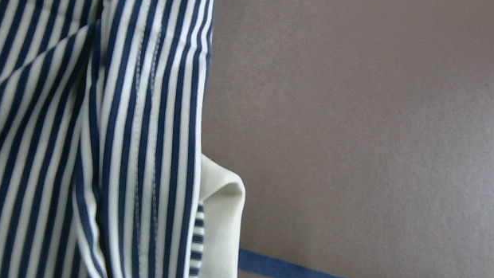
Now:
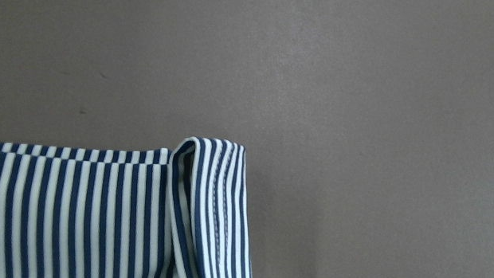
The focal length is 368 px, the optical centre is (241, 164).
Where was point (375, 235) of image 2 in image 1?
[397, 43]
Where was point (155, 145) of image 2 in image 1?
out of view
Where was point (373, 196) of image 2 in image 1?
[397, 12]
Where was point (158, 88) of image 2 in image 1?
out of view
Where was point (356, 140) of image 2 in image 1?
out of view
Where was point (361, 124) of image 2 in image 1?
out of view
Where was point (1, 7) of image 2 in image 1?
out of view
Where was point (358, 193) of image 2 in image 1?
[386, 6]
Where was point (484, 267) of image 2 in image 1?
[477, 95]
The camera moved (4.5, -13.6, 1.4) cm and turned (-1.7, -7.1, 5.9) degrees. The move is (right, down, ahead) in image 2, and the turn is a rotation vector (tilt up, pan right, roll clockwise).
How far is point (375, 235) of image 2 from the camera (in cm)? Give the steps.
Same point in image 1: (397, 43)
Lens distortion: small
Without the rotation = (397, 43) rotated by (1.7, 7.1, -5.9) degrees = (441, 4)
Disparity in y = 4 − 235 = -231 px
Pixels from centre = 4 − 164 = -160 px
Depth = (focal length × move down − pixels from centre × move ahead) ÷ disparity = (368 × (-13.6) − (-160) × 1.4) ÷ (-231) = (-5004.8 − (-224)) ÷ (-231) = -4780.8 ÷ (-231) = 20.7 cm
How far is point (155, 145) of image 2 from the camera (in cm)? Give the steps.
Same point in image 1: out of view, so can't triangulate
Estimated depth ≈ 18.6 cm
